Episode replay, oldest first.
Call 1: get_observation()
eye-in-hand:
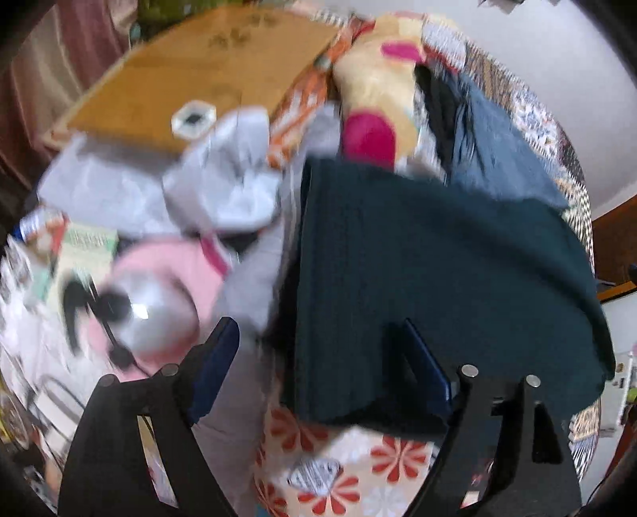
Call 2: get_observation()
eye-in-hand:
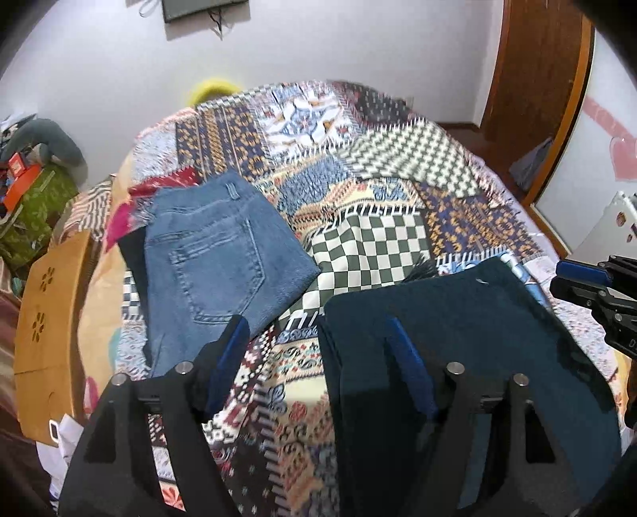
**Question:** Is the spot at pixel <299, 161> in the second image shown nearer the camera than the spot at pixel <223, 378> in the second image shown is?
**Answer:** No.

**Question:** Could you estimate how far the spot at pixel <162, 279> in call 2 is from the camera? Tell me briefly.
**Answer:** About 26.8 cm.

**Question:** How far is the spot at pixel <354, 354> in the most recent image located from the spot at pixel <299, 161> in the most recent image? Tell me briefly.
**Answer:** That's roughly 38.7 cm.

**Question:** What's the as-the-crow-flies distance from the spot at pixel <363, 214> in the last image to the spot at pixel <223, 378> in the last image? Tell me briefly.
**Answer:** roughly 22.0 cm

